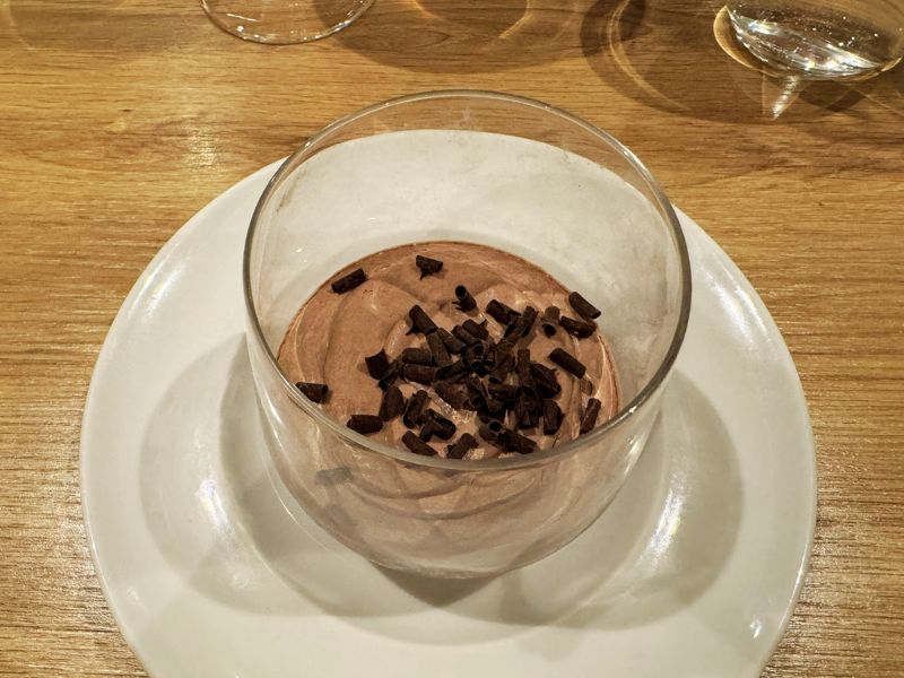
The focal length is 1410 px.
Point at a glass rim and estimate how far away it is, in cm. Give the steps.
Pixel: (466, 462)
Endpoints: (245, 252), (686, 330)
Span in the image = √((686 - 245)² + (330 - 252)²) = 448 px
Real span ≈ 8.4 cm
Distance = focal length × real span / span in the image = 1410 × 8.4 / 448 = 26.4 cm
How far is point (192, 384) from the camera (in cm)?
30.3
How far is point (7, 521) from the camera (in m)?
0.304
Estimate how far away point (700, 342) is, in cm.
31.3
